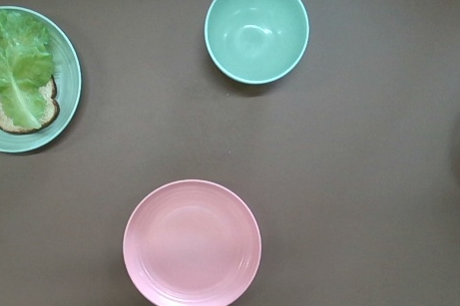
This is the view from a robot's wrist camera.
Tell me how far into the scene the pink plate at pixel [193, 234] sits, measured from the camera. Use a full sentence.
The distance from the camera to the pink plate at pixel [193, 234] is 57.2 centimetres.
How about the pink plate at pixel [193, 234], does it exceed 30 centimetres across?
no
